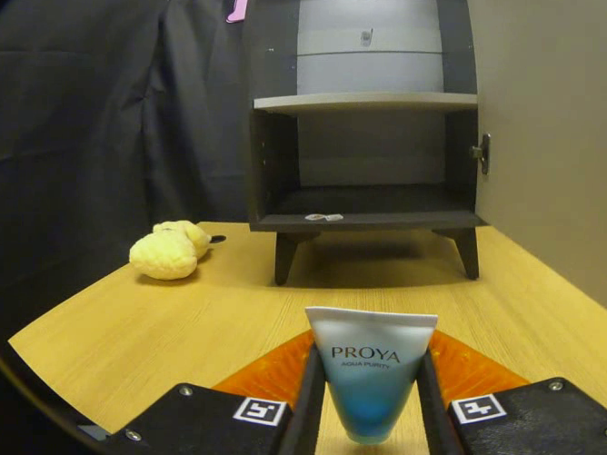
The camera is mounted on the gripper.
Q: Kindly provide the distance between the yellow plush toy at 167,252 and the wooden table at 167,327.
Options: 0.08 meters | 0.17 meters
A: 0.17 meters
Q: the depth at the orange mat at 462,370?
Options: 0.09 meters | 0.36 meters | 0.04 meters | 0.18 meters
A: 0.09 meters
Q: What's the length of the vector from the dark cabinet at 368,73 to the white-to-blue cosmetic tube at 370,377?
Options: 0.31 meters | 0.65 meters | 0.15 meters
A: 0.65 meters
Q: Tell me whether the white-to-blue cosmetic tube at 370,377 is closer to the camera than the surface at 217,341.
Options: Yes | No
A: Yes
Q: Looking at this photo, would you say the surface at 473,4 is nearer to the camera than the dark cabinet at 368,73?
Options: Yes | No
A: Yes
Q: From the bottom shelf at 368,213, how far is the orange mat at 462,370?
Options: 0.66 meters | 0.36 meters | 0.19 meters
A: 0.36 meters
